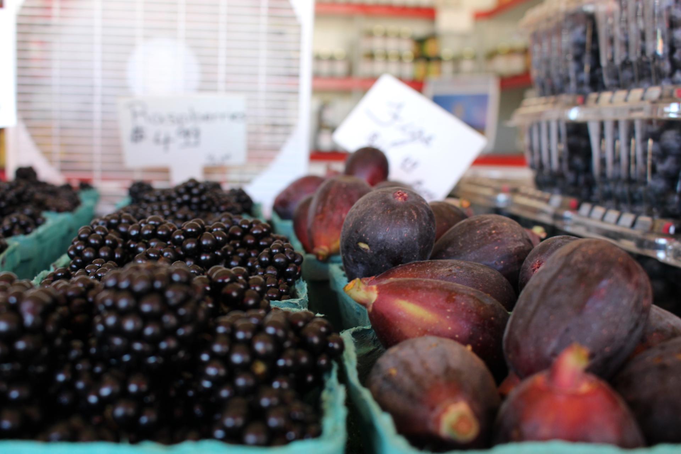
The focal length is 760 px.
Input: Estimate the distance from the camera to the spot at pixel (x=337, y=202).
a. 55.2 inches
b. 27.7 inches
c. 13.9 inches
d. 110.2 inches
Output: c
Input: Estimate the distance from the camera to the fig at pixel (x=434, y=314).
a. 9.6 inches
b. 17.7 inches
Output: a
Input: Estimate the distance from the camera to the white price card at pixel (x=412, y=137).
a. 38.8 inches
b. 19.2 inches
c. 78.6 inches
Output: b
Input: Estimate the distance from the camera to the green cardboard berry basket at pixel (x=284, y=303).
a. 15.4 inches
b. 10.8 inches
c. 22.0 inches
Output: b
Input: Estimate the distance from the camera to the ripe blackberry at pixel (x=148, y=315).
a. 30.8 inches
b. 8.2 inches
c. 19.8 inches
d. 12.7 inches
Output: b
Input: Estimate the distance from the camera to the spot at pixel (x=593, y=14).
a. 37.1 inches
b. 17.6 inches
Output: b
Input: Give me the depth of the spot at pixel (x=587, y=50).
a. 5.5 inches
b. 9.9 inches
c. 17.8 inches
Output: c
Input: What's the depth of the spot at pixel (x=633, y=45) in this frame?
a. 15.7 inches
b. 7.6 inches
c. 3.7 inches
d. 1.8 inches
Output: a
